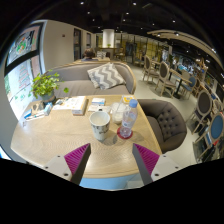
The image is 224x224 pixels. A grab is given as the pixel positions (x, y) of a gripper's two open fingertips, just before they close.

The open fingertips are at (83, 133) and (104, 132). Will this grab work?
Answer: No

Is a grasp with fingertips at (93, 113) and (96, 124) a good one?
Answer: Yes

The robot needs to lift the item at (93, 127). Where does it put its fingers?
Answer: [[90, 129], [111, 127]]

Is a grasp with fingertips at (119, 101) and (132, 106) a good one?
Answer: No

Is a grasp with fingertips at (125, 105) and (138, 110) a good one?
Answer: Yes

